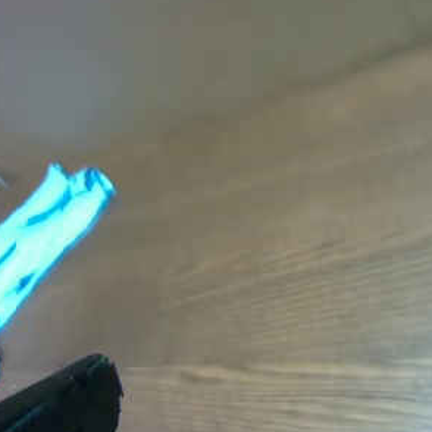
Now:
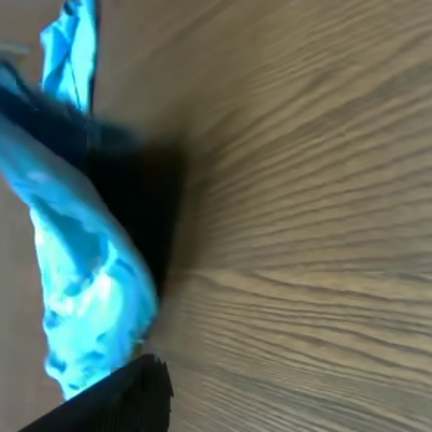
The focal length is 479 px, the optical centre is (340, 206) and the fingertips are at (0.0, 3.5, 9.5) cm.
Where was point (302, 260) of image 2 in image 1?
[290, 355]
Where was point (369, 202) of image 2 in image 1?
[356, 316]
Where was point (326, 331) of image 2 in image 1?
[304, 404]
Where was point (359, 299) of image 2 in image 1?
[337, 378]
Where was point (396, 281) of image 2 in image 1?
[373, 365]
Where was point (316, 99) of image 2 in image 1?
[325, 253]
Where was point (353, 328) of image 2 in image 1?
[329, 399]
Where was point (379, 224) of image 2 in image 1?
[363, 330]
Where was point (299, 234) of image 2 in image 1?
[289, 337]
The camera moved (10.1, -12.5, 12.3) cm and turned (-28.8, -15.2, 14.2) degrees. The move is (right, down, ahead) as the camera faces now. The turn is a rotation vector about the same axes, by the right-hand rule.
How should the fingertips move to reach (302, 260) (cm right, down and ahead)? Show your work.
In image 1: (290, 355)
Lens distortion: small
Without the rotation = (290, 355) rotated by (28.8, 15.2, -14.2) degrees = (427, 101)
Parallax in y = 101 - 260 = -159 px
Pixels from centre = 101 - 206 = -105 px
Depth = (focal length * move down - pixels from centre * move ahead) / parallax = (479 * (-12.5) - (-105) * 12.3) / (-159) = (-5987.5 - (-1291.5)) / (-159) = -4696 / (-159) = 29.5 cm
Right of the camera = (x - centre x) * depth / focal length = (302 - 340) * 29.5 / 479 = -2.3 cm
Down from the camera = (y - centre y) * depth / focal length = (260 - 206) * 29.5 / 479 = 3.3 cm
Offset = (right, down, depth) - fingertips = (-2.3, 3.3, 29.5) - (0.0, 3.5, 9.5) = (-2.3, -0.2, 20.0) cm
If I closed now, would that point be between the fingertips? no
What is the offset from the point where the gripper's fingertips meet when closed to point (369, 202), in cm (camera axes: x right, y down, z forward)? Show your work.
In image 1: (356, 316)
Lens distortion: small
Without the rotation = (356, 316) rotated by (28.8, 15.2, -14.2) degrees = (488, 45)
Parallax in y = 45 - 202 = -157 px
Pixels from centre = 45 - 206 = -161 px
Depth = (focal length * move down - pixels from centre * move ahead) / parallax = (479 * (-12.5) - (-161) * 12.3) / (-157) = (-5987.5 - (-1980.3)) / (-157) = -4007.2 / (-157) = 25.5 cm
Right of the camera = (x - centre x) * depth / focal length = (369 - 340) * 25.5 / 479 = 1.5 cm
Down from the camera = (y - centre y) * depth / focal length = (202 - 206) * 25.5 / 479 = -0.2 cm
Offset = (right, down, depth) - fingertips = (1.5, -0.2, 25.5) - (0.0, 3.5, 9.5) = (1.5, -3.7, 16.0) cm
If I closed now, would that point be between the fingertips? no
